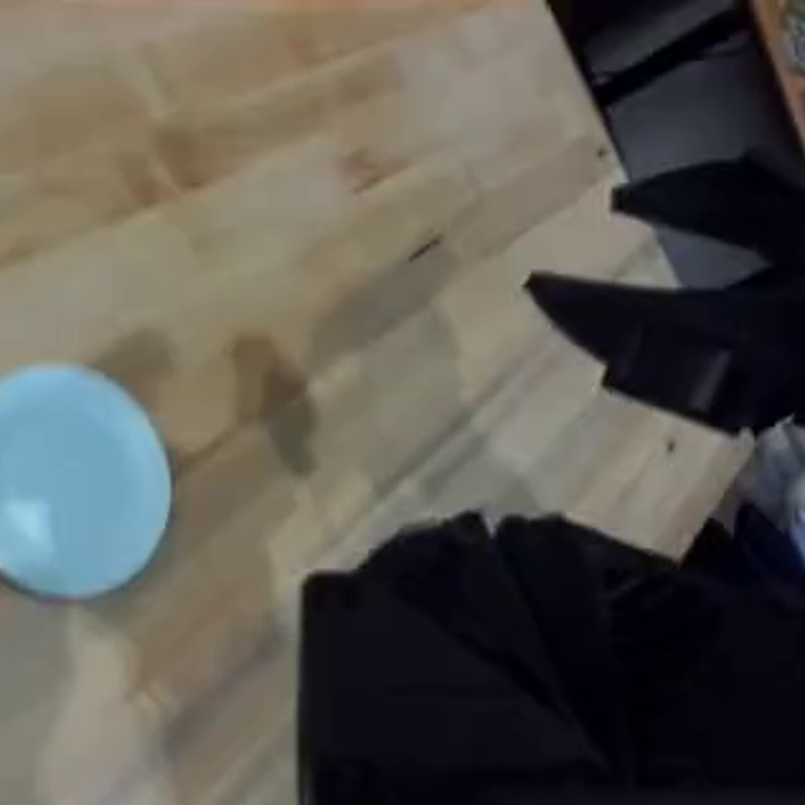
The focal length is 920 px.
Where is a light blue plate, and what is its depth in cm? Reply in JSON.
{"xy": [64, 483], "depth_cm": 46.1}
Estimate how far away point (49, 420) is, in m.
0.462
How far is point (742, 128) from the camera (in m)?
2.039
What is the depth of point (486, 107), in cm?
77.0
